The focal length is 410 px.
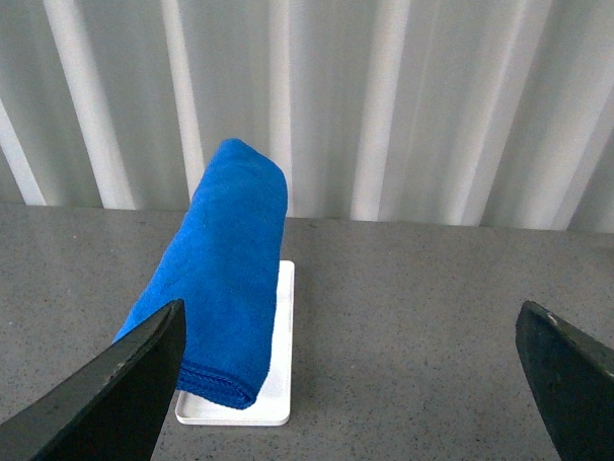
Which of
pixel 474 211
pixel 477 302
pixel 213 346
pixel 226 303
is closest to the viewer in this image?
pixel 213 346

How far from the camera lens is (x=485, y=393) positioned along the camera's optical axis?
0.413 meters

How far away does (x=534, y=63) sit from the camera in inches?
22.60

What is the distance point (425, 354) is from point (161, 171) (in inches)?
20.23

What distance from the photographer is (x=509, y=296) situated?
0.549 m

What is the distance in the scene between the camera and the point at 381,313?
510 millimetres

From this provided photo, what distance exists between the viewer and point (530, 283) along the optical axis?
57.6 centimetres

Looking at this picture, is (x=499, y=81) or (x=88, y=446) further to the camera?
(x=499, y=81)

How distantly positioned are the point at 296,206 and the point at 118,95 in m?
0.324

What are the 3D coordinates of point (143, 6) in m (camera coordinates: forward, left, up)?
(0.547, 0.222, 0.304)

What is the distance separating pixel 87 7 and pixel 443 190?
23.46 inches

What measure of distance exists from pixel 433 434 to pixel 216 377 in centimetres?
25.0

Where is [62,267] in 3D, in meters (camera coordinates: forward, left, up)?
(0.560, 0.340, -0.052)

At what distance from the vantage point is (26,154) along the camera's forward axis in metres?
0.644

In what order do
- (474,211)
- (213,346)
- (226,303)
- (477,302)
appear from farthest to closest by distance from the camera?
(474,211) → (477,302) → (226,303) → (213,346)

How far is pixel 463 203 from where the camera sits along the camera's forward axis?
0.683 metres

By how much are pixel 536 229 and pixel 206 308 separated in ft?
2.184

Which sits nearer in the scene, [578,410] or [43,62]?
[578,410]

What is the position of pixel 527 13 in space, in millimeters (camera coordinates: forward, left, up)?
(523, -289, 284)

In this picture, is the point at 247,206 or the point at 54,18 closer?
the point at 247,206

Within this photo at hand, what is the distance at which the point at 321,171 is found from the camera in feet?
2.206

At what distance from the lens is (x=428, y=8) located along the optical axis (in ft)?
1.734

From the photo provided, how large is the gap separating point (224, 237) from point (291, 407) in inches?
7.33
